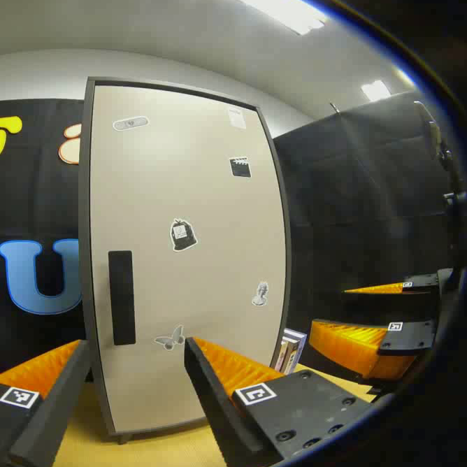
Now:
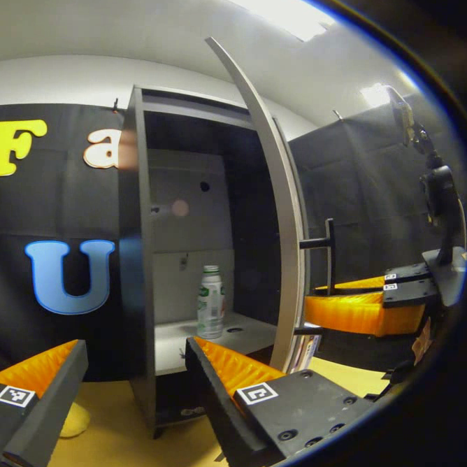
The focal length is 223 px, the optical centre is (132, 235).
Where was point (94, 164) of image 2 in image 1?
[69, 160]
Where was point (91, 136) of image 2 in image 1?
[67, 131]
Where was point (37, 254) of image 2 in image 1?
[10, 253]
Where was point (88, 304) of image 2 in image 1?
[62, 304]
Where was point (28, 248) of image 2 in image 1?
[1, 248]
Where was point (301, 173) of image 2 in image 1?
[290, 170]
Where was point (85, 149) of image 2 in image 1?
[60, 145]
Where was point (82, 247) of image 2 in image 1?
[55, 246]
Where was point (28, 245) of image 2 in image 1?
[1, 245]
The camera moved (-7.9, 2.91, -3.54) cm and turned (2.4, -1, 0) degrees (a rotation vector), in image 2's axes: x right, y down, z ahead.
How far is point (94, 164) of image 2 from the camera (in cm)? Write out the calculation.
Match in image 1: (69, 160)
Lens distortion: too large to triangulate
Depth by eye ≈ 87.6 cm
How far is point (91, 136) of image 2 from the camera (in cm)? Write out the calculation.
Match in image 1: (67, 131)
Lens distortion: too large to triangulate
Depth by eye ≈ 89.1 cm
